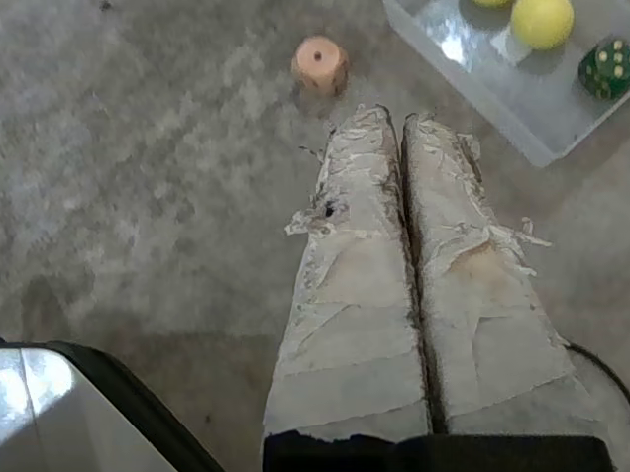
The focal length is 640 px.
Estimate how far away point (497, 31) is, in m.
0.739
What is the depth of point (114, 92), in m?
0.754
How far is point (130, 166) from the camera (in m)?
0.727
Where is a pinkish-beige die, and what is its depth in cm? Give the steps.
Position in the image: (320, 64)
Edge pixels: (295, 51), (346, 77)
Size in pixels = sqrt((346 - 295)^2 + (77 - 51)^2) = 57 px
Physical size: about 6.3 cm
Depth = focal length * physical size / size in pixels = 640 * 6.3 / 57 = 70.7 cm
